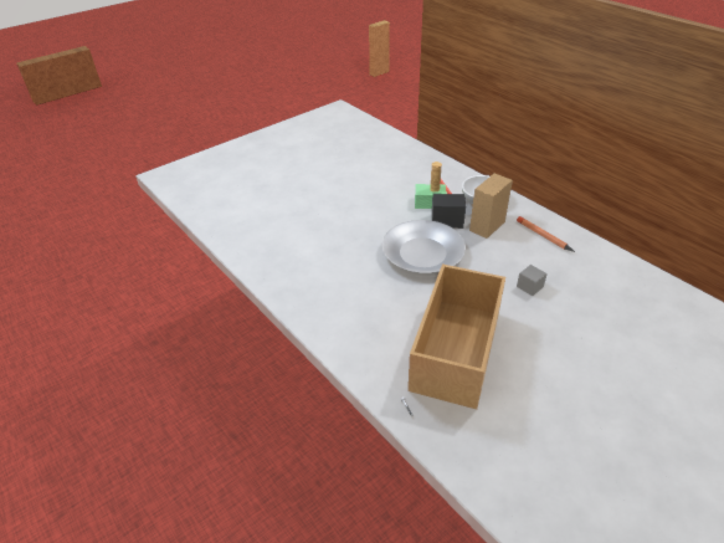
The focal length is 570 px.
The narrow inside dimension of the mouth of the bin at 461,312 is 9.4 cm.
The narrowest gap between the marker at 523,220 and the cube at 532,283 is 11.4 cm.
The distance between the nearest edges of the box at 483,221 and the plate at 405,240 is 4.1 cm.
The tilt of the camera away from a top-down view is 48 deg.
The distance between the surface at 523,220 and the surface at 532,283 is 20.4 cm.
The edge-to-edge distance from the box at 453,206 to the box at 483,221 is 1.4 cm.
